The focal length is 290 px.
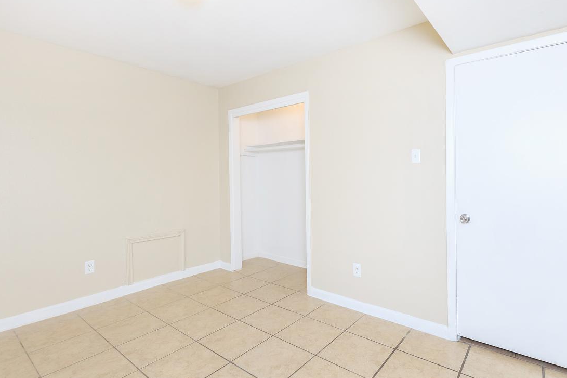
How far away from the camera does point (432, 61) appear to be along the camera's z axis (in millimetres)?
2239

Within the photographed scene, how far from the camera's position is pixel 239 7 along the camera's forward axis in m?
2.08

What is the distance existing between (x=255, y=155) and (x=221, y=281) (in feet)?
6.14

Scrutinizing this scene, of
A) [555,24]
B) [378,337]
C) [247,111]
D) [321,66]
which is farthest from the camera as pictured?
[247,111]

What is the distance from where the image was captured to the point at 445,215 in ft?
7.28

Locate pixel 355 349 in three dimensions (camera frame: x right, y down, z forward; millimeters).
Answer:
(512, 1142, 2104)

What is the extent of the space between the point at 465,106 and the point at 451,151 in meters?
0.33

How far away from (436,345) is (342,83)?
2.28 m

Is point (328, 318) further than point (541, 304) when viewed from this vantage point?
Yes

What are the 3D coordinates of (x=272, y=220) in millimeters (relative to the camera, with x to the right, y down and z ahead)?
(-165, 475, 4423)

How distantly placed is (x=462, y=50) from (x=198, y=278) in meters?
3.51

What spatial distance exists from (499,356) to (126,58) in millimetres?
4040

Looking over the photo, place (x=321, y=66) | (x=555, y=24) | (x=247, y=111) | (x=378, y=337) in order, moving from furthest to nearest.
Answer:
(x=247, y=111), (x=321, y=66), (x=378, y=337), (x=555, y=24)

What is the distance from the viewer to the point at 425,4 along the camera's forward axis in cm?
157

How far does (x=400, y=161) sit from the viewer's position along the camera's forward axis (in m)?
2.42

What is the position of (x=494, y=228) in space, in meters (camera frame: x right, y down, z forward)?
(1.46, 0.27, 2.03)

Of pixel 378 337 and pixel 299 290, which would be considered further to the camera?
pixel 299 290

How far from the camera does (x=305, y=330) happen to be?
2361 mm

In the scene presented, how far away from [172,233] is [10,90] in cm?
199

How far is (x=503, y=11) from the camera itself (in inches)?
63.2

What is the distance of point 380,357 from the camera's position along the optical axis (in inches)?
78.8

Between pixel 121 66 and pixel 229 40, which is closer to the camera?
pixel 229 40

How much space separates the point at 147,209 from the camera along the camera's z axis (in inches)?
131
